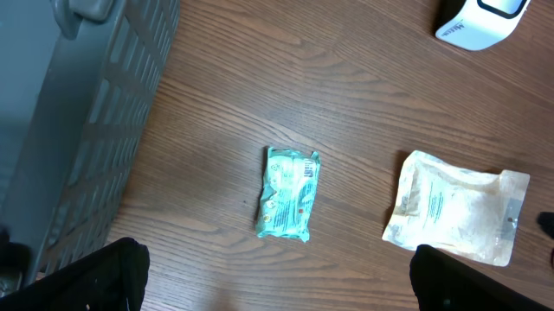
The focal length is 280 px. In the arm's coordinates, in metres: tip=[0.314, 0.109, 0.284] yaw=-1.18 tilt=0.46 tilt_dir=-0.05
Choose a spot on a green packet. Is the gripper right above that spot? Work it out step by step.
Green packet: pixel (291, 175)
Spot straight below the gripper: (231, 172)
Error right in the image: about 0.078 m
Error up in the image: about -0.003 m
Image right, in the arm's axes = (cos(yaw), sin(yaw)) = (cos(-1.18), sin(-1.18)) = (0.381, -0.925)
Image up, in the arm's axes = (-sin(yaw), cos(yaw)) = (0.925, 0.381)
Move = error right * image right + error up * image up = 0.078 * (0.381, -0.925) + (-0.003) * (0.925, 0.381) = (0.027, -0.073) m
New position = tip + move = (0.314, 0.109) + (0.027, -0.073) = (0.341, 0.036) m
Distance to move = sqrt(0.027^2 + (-0.073)^2) = 0.078 m
Lined up (within 0.02 m)? 0.078 >= 0.02, so no
